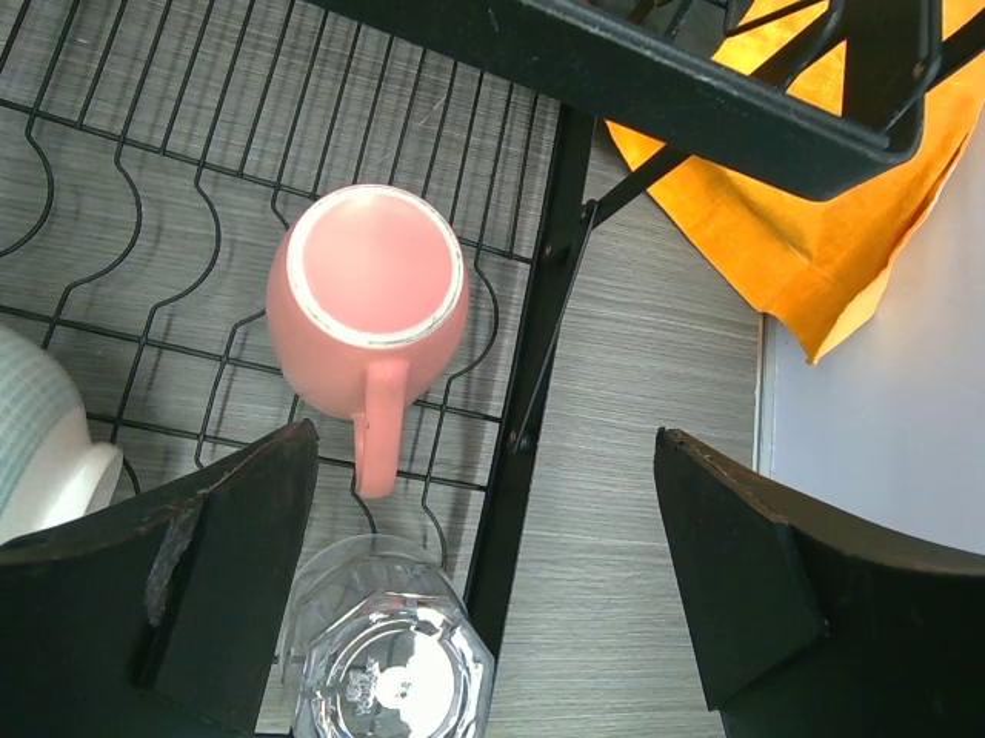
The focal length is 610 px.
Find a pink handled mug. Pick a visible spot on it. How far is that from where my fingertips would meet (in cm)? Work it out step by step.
Where the fingertips would meet: pixel (483, 441), depth: about 14.9 cm
Pink handled mug: pixel (367, 288), depth: about 19.7 cm
Ahead = object depth - fingertip depth = 19.7 - 14.9 = 4.8 cm
Right of the fingertips: about -3.9 cm
Down from the fingertips: about -4.4 cm
Straight-line distance = sqrt(ahead^2 + right^2 + down^2) = sqrt(4.8^2 + (-3.9)^2 + (-4.4)^2) = 7.6 cm
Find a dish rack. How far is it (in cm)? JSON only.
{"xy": [173, 129], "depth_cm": 29.7}
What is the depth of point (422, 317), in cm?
20.0
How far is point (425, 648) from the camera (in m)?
0.202
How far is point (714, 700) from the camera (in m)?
0.108
